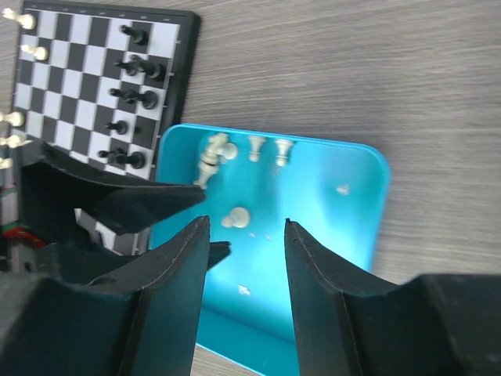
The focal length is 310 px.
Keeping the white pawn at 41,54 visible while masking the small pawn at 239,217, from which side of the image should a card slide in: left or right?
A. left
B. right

B

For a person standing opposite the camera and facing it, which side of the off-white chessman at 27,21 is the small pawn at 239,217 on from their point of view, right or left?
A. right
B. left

B

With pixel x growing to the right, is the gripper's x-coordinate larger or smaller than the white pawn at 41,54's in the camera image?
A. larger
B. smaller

A

